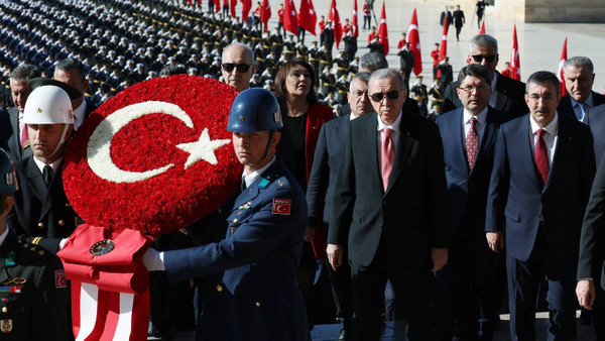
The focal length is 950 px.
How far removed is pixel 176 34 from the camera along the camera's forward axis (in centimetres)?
3241

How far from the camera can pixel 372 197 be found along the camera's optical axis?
15.0ft

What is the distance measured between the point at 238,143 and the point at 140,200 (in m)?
0.41

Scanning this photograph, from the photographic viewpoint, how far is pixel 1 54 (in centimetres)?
3033

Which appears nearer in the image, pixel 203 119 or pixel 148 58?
pixel 203 119

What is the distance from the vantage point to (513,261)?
4930 mm

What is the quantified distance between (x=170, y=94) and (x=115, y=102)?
0.23 meters

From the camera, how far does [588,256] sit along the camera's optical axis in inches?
154

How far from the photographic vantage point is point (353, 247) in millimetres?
4660

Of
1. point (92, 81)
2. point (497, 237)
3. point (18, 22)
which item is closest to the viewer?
point (497, 237)

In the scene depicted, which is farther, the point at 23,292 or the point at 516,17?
the point at 516,17

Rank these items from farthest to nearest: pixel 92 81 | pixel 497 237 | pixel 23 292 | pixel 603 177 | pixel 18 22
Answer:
pixel 18 22 → pixel 92 81 → pixel 497 237 → pixel 603 177 → pixel 23 292

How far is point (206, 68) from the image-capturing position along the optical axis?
26016 mm

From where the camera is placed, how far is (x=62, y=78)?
18.9 ft

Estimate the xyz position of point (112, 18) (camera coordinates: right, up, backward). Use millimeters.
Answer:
(-7137, 5698, -35812)

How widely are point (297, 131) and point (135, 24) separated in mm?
29803

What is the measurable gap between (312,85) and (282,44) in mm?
24828

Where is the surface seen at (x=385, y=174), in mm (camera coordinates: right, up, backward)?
(399, -17, -4578)

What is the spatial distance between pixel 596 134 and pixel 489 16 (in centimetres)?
3661

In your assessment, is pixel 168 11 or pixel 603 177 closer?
pixel 603 177

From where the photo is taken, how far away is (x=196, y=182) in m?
3.43

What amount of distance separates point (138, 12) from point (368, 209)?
35.4m

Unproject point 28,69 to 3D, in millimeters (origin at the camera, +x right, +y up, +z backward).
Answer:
(-1726, 639, -6012)
